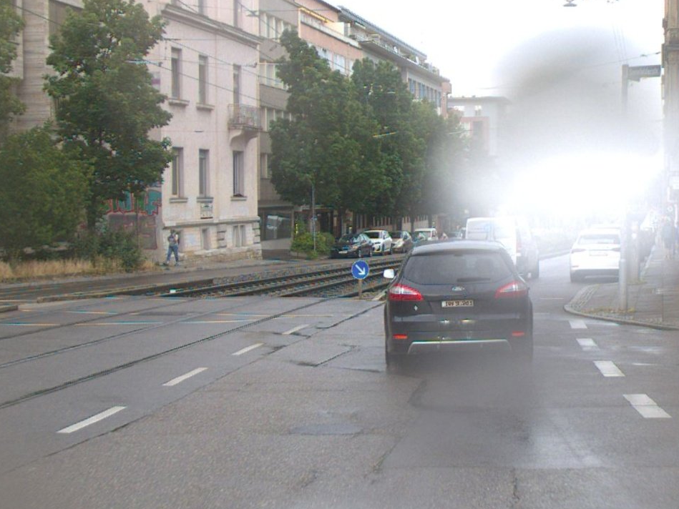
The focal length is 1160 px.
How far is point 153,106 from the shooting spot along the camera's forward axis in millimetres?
46030

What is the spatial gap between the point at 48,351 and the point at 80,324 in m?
4.08

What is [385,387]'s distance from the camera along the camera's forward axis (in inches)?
481

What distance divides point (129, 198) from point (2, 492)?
45707mm

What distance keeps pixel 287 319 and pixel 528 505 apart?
1487cm

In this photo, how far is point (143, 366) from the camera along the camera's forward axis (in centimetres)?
1462

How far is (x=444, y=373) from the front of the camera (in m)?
13.2

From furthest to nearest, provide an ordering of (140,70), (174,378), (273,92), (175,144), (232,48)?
(273,92) → (232,48) → (175,144) → (140,70) → (174,378)

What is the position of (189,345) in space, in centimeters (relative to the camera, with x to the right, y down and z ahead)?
(-217, 127, 1722)

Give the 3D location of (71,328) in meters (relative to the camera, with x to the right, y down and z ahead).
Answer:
(-4.40, 1.17, 19.69)

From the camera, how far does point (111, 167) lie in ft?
146

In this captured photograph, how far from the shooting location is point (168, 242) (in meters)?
52.5

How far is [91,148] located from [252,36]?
63.7 ft

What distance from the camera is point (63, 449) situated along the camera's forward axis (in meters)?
9.06

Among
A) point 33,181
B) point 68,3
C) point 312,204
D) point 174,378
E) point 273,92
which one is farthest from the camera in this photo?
point 273,92

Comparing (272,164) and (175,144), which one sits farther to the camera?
(272,164)

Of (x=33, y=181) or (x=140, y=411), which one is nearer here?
(x=140, y=411)

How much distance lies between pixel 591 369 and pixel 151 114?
109 feet

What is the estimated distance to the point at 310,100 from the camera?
69303 mm

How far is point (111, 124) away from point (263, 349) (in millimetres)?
29700

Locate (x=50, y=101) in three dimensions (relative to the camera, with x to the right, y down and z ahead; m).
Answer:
(-11.57, -5.90, 47.85)

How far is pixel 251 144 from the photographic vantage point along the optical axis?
204ft

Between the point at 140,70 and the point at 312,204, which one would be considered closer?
the point at 140,70
